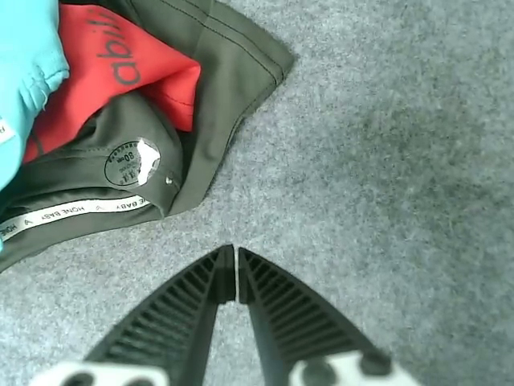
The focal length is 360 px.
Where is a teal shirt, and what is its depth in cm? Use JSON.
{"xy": [24, 65], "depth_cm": 15.5}
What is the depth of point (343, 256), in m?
0.223
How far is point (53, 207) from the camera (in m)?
0.202
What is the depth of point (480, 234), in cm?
21.5
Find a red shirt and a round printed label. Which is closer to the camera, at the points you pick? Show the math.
Red shirt: pixel (105, 89), depth ≈ 17.1 cm
Round printed label: pixel (129, 165), depth ≈ 19.8 cm
Compare the depths: 17.1 < 19.8
Closer to the camera: red shirt
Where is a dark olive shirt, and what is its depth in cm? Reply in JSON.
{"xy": [210, 96], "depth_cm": 22.0}
